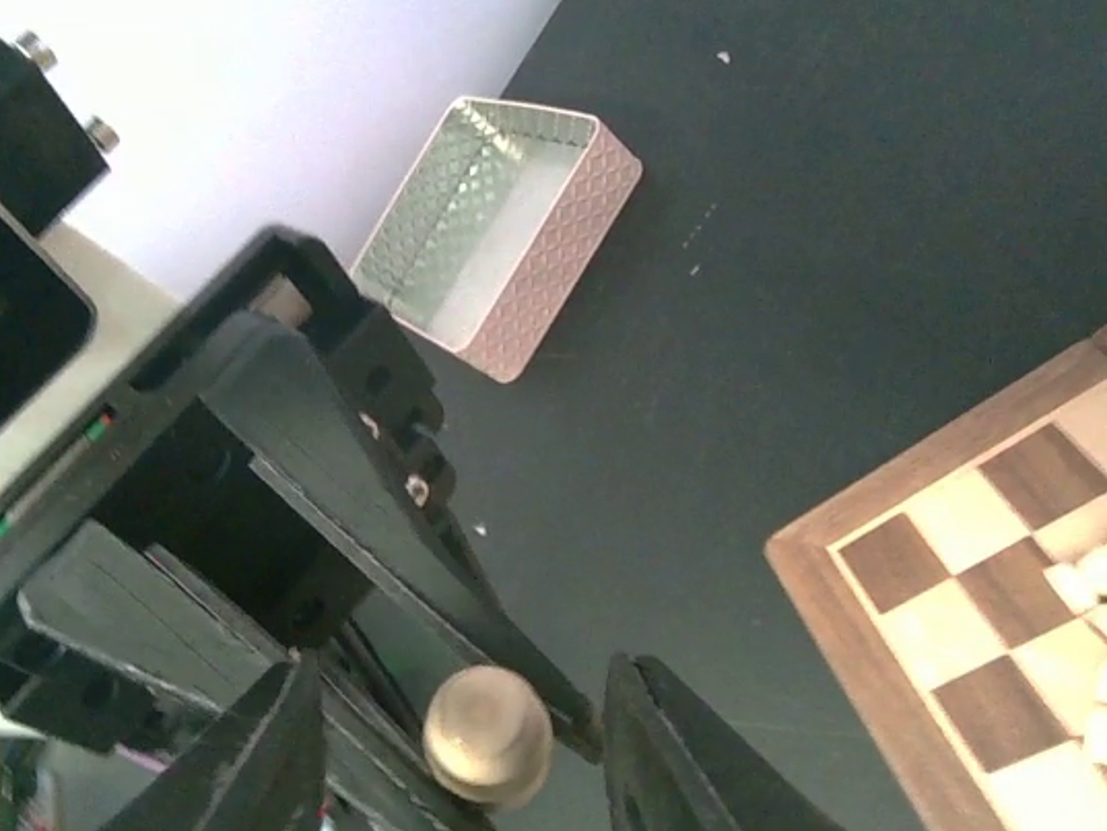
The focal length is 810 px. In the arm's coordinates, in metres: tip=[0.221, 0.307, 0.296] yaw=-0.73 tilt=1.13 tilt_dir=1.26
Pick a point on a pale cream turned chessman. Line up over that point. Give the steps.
Pale cream turned chessman: pixel (487, 735)
Going straight down, the gripper lands at: (464, 697)
Error right in the image ≈ 0.006 m
Error up in the image ≈ -0.005 m
Image right, in the arm's axes = (cos(yaw), sin(yaw)) = (cos(-0.73), sin(-0.73)) = (0.745, -0.667)
Image up, in the arm's axes = (-sin(yaw), cos(yaw)) = (0.667, 0.745)
Move = error right × image right + error up × image up = 0.006 × (0.745, -0.667) + (-0.005) × (0.667, 0.745) = (0.001, -0.008) m
Goal = tip + move = (0.221, 0.307) + (0.001, -0.008) = (0.222, 0.299) m
Length of the move = √(0.001² + (-0.008)²) = 0.008 m
Lined up before moving (within 0.02 m)? 0.008 < 0.02, so yes
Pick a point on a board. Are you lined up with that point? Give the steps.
Board: pixel (965, 646)
Going straight down, the gripper lands at: (464, 697)
Error right in the image ≈ 0.010 m
Error up in the image ≈ 0.055 m
Image right, in the arm's axes = (cos(yaw), sin(yaw)) = (cos(-0.73), sin(-0.73)) = (0.745, -0.667)
Image up, in the arm's axes = (-sin(yaw), cos(yaw)) = (0.667, 0.745)
Move = error right × image right + error up × image up = 0.010 × (0.745, -0.667) + 0.055 × (0.667, 0.745) = (0.044, 0.034) m
Goal = tip + move = (0.221, 0.307) + (0.044, 0.034) = (0.265, 0.341) m
Length of the move = √(0.044² + 0.034²) = 0.056 m
Lined up (within 0.02 m)? 0.056 ≥ 0.02, so no
